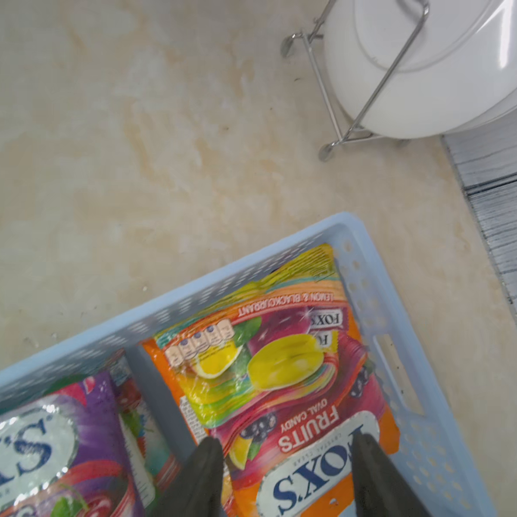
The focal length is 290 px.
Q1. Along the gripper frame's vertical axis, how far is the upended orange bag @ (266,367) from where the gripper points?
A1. Down 0.041 meters.

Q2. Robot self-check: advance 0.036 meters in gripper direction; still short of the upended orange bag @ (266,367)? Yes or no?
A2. Yes.

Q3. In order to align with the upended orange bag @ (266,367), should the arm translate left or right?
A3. Left.

